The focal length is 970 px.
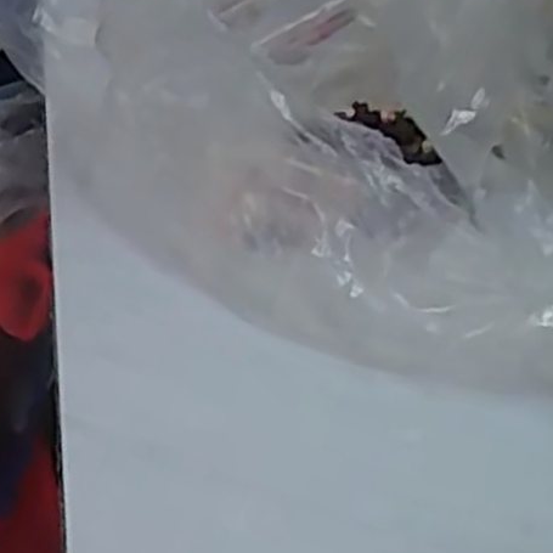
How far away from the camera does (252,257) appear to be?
1.196 feet

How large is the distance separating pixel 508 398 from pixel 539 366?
0.048 ft

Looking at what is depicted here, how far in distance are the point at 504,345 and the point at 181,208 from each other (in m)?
0.139

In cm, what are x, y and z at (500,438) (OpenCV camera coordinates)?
(7.1, 5.2, 32.3)

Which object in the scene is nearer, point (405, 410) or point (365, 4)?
point (405, 410)

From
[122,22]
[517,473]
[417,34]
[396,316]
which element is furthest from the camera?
[417,34]

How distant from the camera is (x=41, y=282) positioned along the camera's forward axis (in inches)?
23.33

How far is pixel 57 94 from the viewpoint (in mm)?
472

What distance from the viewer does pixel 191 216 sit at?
15.45 inches

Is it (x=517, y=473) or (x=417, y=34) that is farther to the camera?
(x=417, y=34)

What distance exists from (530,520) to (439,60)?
0.207 m

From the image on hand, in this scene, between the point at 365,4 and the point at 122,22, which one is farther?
the point at 365,4

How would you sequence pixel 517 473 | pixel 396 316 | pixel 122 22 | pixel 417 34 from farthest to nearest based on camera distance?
pixel 417 34 > pixel 122 22 > pixel 396 316 > pixel 517 473

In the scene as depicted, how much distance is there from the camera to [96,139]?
17.31 inches

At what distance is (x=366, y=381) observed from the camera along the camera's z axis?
13.42 inches

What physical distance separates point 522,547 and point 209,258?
0.156m

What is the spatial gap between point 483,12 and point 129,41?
146mm

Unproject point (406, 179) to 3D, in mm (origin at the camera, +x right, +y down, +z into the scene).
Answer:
(45, -35, 357)

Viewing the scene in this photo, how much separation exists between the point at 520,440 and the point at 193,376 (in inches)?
4.21

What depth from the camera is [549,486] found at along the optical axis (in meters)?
0.304

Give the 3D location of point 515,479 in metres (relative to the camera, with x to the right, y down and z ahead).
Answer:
(0.072, 0.062, 0.307)

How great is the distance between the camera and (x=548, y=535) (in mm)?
291

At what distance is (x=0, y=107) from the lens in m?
0.730
